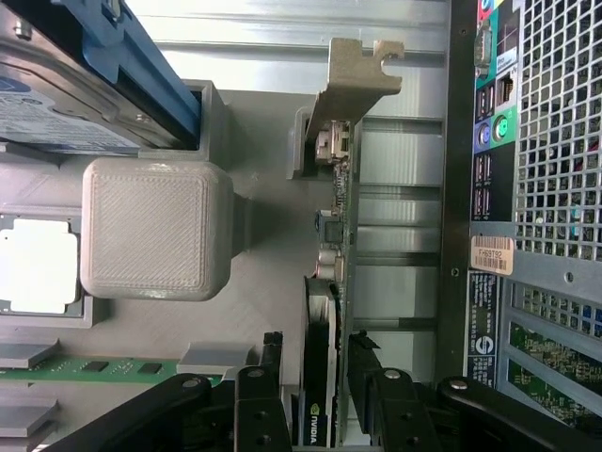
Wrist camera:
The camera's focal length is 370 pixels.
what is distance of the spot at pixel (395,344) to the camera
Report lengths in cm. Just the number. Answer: 22.4
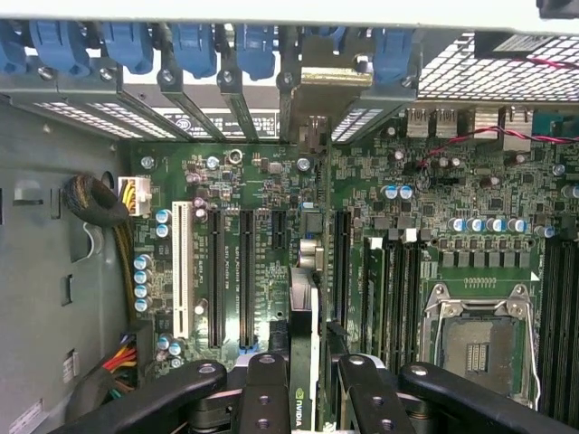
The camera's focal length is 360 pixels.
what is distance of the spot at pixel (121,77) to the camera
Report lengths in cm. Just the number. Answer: 12.1
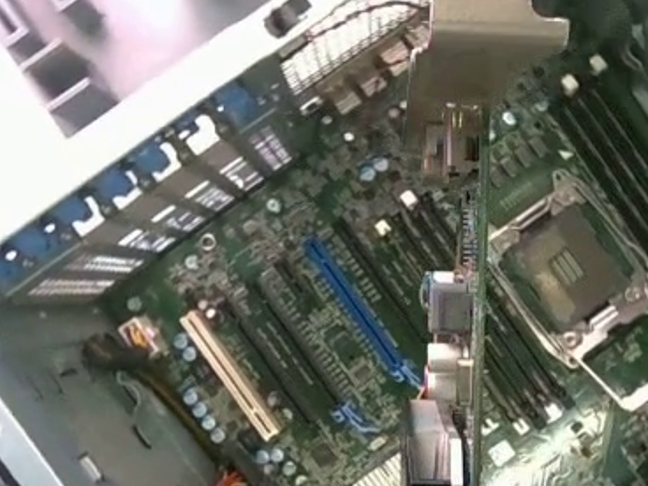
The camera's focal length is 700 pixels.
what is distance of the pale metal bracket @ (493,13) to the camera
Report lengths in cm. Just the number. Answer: 10.9
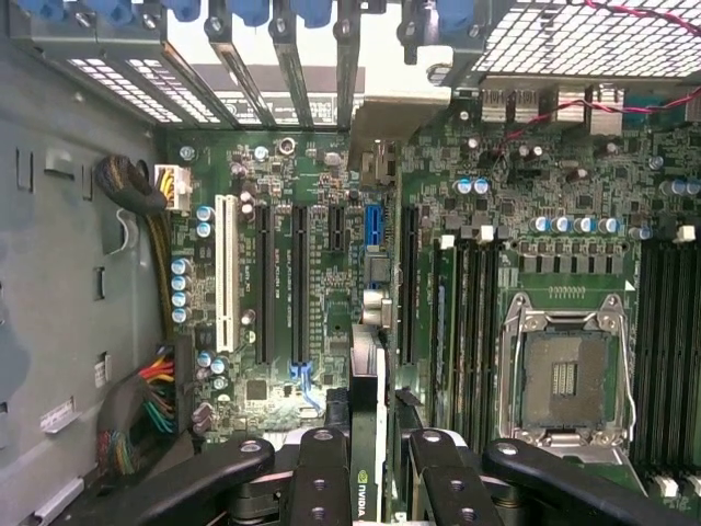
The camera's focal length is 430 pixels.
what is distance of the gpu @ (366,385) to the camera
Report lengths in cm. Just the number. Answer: 13.1
